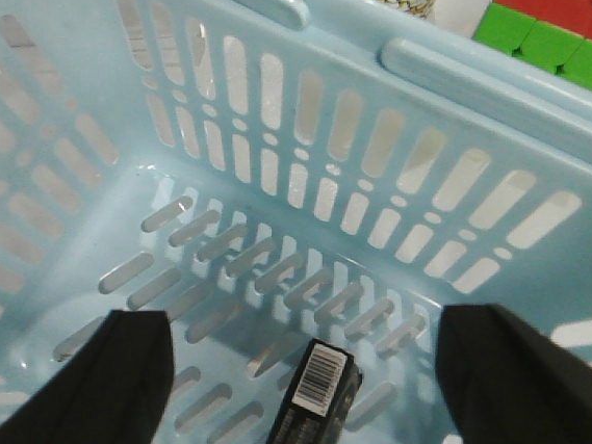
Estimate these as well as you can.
Question: The spot at pixel [499, 348] or the spot at pixel [353, 337]: which one is farther away from the camera?
Answer: spot at pixel [353, 337]

Question: Between the spot at pixel [529, 423] and the spot at pixel [278, 361], how far is it, in cm? Number only.
Answer: 24.9

Question: Depth estimate for the spot at pixel [278, 361], please. Use cm. Number only.
Answer: 31.7

Question: Verify: the spot at pixel [522, 205] has smaller depth from the camera than the spot at pixel [529, 423].
Answer: no

Question: The spot at pixel [561, 63] and the spot at pixel [66, 42]: which one is nearer to the camera?
Answer: spot at pixel [66, 42]

Question: Can you measure the spot at pixel [561, 63] to the spot at pixel [66, 42], in cm? Number only.
Answer: 29.1

Question: How distant is the spot at pixel [499, 348] from the spot at pixel [522, 205], in cm? Number only.
Answer: 14.3

